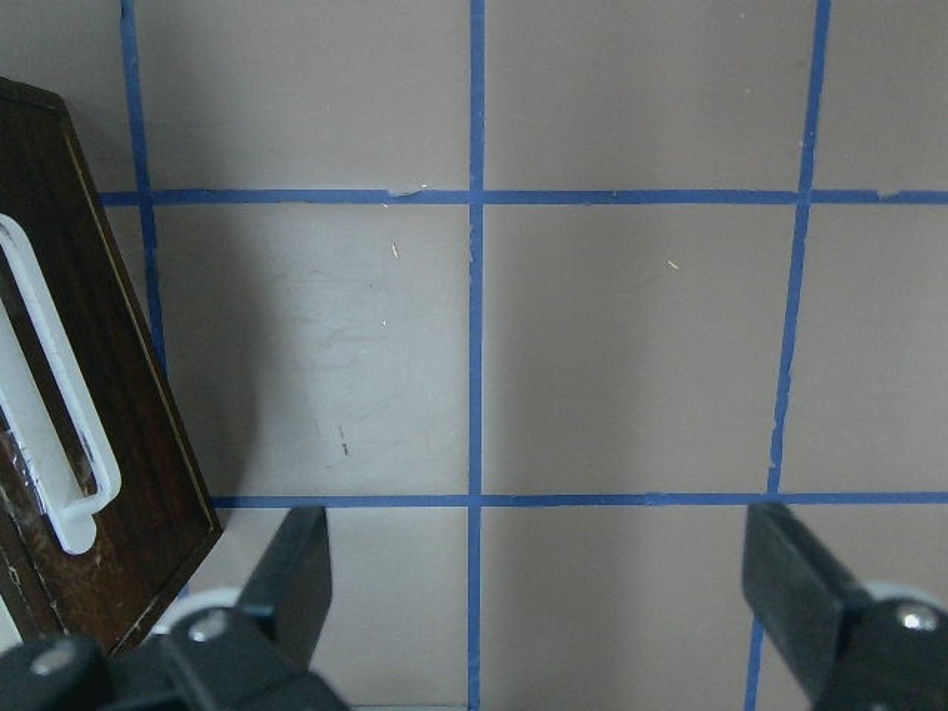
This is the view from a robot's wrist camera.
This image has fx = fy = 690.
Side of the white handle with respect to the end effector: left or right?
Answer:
left
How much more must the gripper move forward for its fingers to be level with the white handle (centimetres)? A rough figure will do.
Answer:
roughly 19 cm
